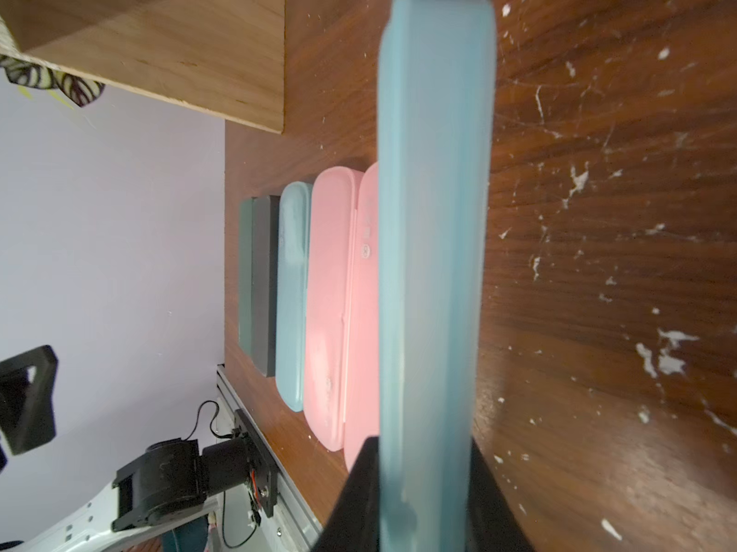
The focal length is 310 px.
spatial distance pixel <191, 323> to pixel <565, 99> (millimeters): 794
real distance pixel <272, 477> to pixel <285, 417> (millimeters): 94
estimated depth of pixel <565, 99> (millimeters): 121
nearer item, pixel <270, 96> vs pixel <547, 517>: pixel <547, 517>
camera depth of pixel <272, 477> (millimeters): 428
pixel <673, 400> depth from viewpoint (millimeters): 92
point-to-point distance pixel <673, 400>–pixel <270, 96> (millimeters): 447
camera range to pixel <191, 323> (millimeters): 740
